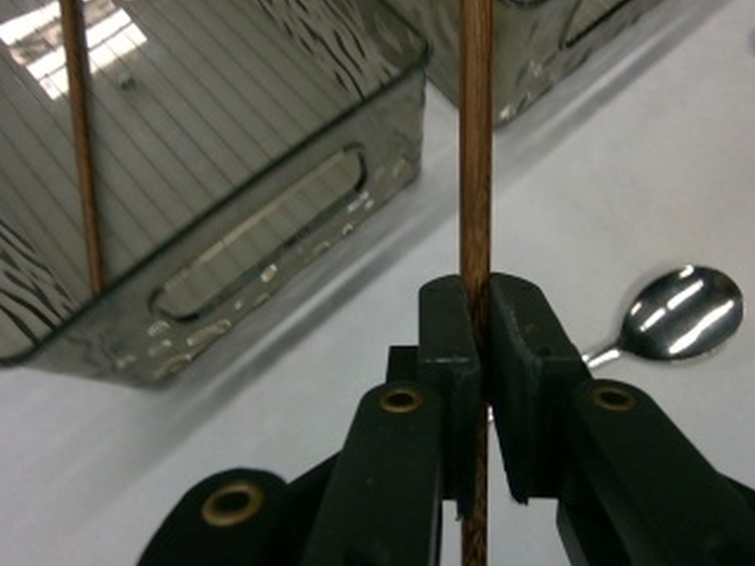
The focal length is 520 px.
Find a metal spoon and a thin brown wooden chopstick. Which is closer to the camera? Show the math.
Metal spoon: pixel (682, 320), depth ≈ 20.5 cm
Thin brown wooden chopstick: pixel (72, 43), depth ≈ 24.3 cm
Comparison: 20.5 < 24.3
Closer: metal spoon
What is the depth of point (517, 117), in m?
0.246
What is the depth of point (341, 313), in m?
0.214
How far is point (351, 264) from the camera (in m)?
0.221
